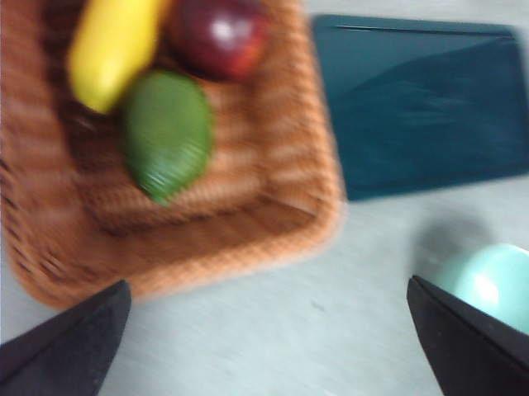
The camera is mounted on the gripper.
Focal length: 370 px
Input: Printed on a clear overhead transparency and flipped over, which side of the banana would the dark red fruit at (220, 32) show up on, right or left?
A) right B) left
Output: B
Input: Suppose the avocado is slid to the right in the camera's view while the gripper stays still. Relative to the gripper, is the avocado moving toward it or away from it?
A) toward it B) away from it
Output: A
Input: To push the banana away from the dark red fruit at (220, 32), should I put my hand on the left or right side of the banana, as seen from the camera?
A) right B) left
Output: A
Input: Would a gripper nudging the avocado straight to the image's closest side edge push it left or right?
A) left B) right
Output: A
